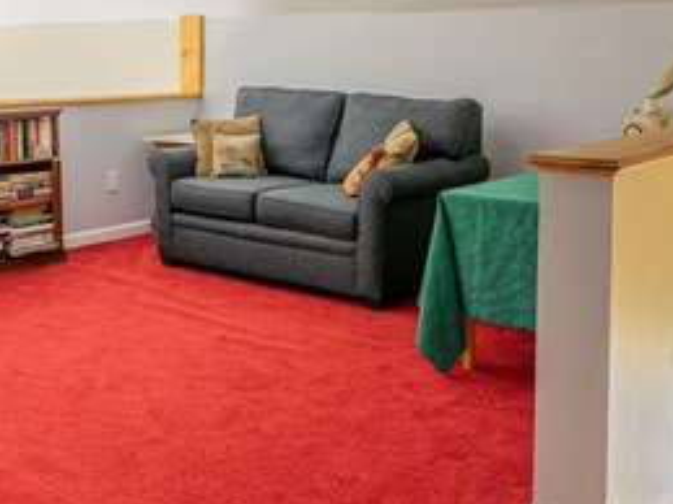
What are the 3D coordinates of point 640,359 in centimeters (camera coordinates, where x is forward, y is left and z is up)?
(239, -69, -24)

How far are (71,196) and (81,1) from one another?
212 centimetres

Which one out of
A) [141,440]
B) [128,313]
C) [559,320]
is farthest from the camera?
[128,313]

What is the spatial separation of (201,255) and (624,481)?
277 cm

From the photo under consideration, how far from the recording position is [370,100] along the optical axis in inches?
194

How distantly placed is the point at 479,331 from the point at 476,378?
623 mm

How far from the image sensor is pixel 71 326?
3823 mm

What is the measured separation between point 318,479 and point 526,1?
3071 millimetres

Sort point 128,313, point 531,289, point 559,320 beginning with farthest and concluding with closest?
point 128,313, point 531,289, point 559,320

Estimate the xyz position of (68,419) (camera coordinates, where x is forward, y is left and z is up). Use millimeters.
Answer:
(2869, 842, -528)

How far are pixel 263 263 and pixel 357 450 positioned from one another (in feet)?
5.99

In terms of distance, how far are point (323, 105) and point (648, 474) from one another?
117 inches

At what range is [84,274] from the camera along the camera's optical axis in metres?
4.70

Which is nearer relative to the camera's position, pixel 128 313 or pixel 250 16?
pixel 128 313

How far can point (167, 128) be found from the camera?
5.85m

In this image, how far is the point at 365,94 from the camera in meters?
5.04

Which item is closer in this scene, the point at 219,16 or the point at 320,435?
the point at 320,435

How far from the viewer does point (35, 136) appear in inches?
186

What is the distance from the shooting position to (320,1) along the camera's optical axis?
5.45m

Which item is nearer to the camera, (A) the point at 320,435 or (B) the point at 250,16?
(A) the point at 320,435

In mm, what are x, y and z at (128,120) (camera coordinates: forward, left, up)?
(5547, 1281, 806)

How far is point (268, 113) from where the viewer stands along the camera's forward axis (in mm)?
5185

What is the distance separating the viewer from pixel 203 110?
6.08 meters
